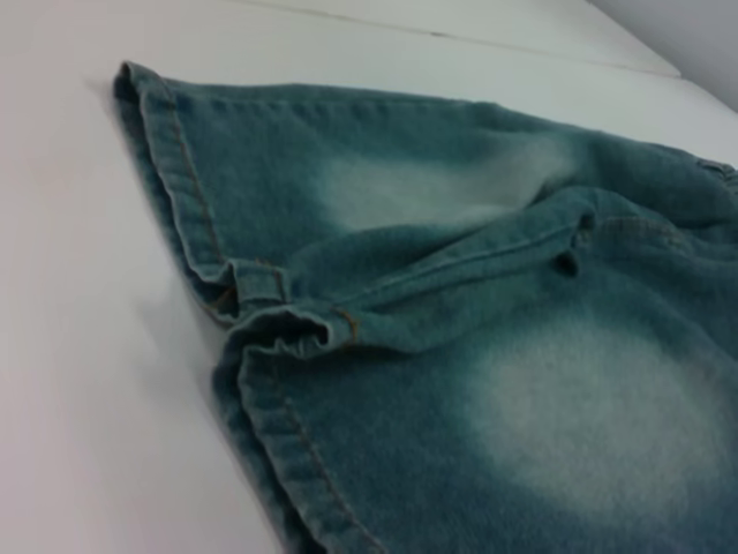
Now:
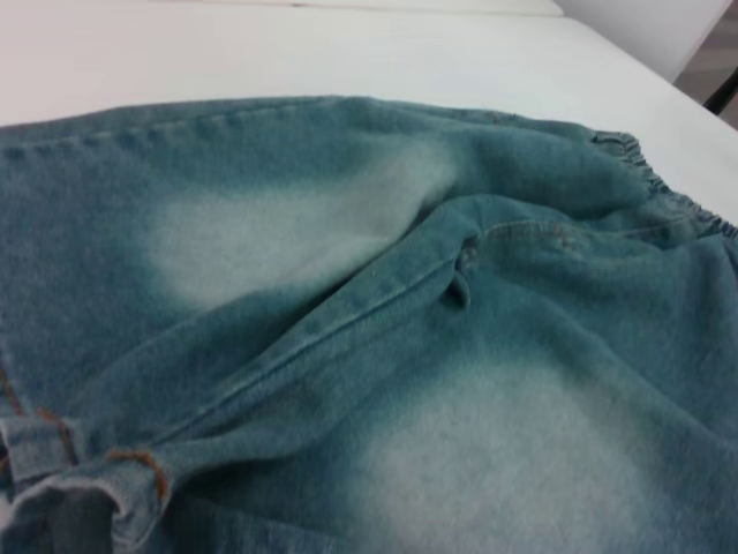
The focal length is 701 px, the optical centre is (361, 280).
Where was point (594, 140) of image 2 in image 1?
[697, 164]
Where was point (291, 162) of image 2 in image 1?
[428, 146]
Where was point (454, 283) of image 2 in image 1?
[568, 254]
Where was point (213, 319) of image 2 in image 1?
[373, 235]
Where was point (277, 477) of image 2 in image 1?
[415, 361]
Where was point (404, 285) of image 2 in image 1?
[528, 239]
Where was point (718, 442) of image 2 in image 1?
out of view
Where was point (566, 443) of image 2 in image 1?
[660, 397]
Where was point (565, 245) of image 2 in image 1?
[671, 243]
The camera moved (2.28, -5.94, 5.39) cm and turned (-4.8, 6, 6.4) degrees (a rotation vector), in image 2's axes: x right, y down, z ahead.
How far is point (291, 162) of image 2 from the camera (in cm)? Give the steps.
Same point in image 1: (428, 146)
Lens distortion: small
Without the rotation = (428, 146) rotated by (4.8, -6, -6.4) degrees = (336, 82)
Disparity in y = 82 - 162 = -80 px
Pixels from centre = 82 - 280 = -198 px
Depth = (focal length · move down - pixels from centre · move ahead) / disparity = (701 · (-5.94) - (-198) · 5.39) / (-80) = (-4163.94 - (-1067.22)) / (-80) = -3096.72 / (-80) = 38.7 cm
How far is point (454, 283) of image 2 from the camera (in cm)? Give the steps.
Same point in image 1: (568, 254)
Lens distortion: small
Without the rotation = (568, 254) rotated by (4.8, -6, -6.4) degrees = (484, 178)
Disparity in y = 178 - 283 = -105 px
Pixels from centre = 178 - 280 = -102 px
Depth = (focal length · move down - pixels from centre · move ahead) / disparity = (701 · (-5.94) - (-102) · 5.39) / (-105) = (-4163.94 - (-549.78)) / (-105) = -3614.16 / (-105) = 34.4 cm
